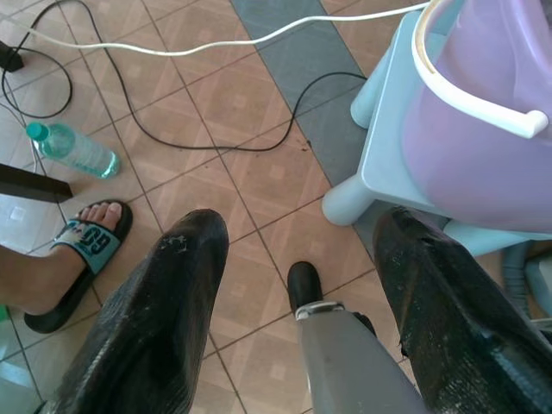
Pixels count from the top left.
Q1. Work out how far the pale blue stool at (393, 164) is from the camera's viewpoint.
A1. The depth is 48.2 cm.

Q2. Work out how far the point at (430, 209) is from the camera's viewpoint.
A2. The depth is 46.4 cm.

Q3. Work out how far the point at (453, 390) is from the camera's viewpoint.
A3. The depth is 6.2 cm.

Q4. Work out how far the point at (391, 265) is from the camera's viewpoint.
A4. The depth is 9.0 cm.

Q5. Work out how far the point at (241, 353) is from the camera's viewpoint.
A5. The depth is 74.0 cm.

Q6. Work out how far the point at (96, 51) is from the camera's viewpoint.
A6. The depth is 86.3 cm.

